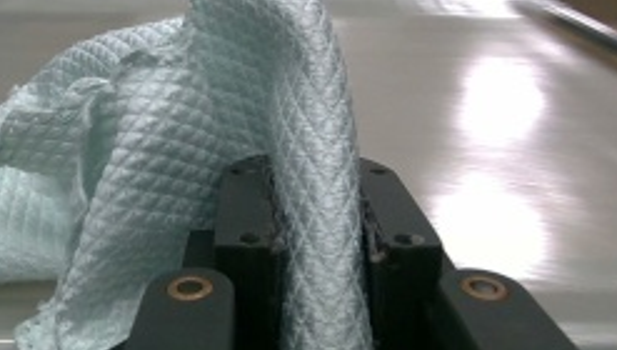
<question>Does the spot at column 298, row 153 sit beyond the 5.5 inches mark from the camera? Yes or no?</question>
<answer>no</answer>
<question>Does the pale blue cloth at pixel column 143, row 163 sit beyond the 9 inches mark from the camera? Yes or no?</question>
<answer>no</answer>
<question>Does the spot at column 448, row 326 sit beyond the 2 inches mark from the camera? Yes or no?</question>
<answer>yes</answer>
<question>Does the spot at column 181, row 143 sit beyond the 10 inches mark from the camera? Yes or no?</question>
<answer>no</answer>
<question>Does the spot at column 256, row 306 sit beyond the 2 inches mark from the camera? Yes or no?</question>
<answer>yes</answer>
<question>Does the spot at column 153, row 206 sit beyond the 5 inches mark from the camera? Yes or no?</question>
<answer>no</answer>
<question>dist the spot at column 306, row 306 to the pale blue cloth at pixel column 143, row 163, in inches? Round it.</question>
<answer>2 inches</answer>
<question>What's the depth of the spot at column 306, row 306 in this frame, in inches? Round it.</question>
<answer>3 inches</answer>
